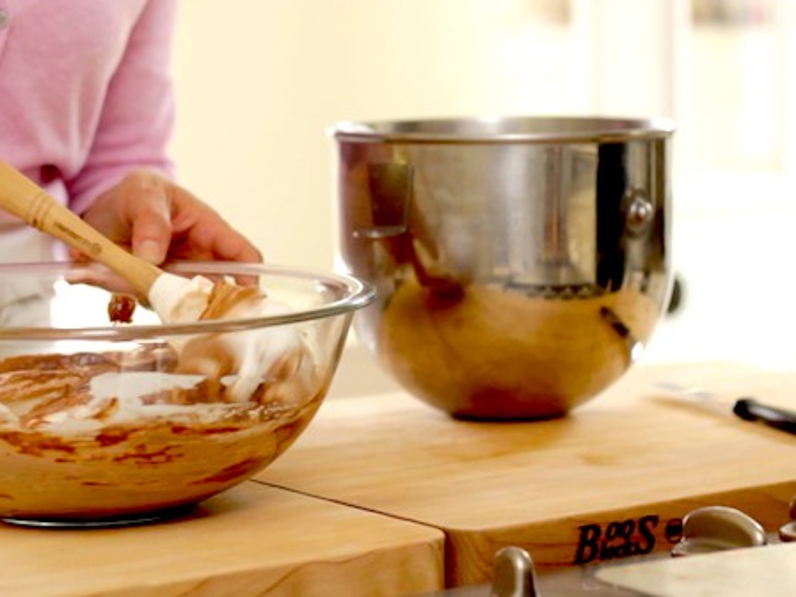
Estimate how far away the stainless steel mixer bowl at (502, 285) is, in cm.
174.4
